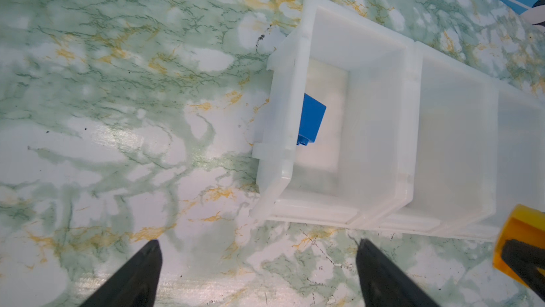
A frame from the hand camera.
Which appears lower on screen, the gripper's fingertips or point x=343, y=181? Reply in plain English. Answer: The gripper's fingertips are lower in the image.
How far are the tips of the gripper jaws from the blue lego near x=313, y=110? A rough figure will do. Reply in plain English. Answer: Around 154 mm, I'd say.
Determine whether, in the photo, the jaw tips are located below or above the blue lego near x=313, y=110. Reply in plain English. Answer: The jaw tips appear below the blue lego near x=313, y=110 in the photo.
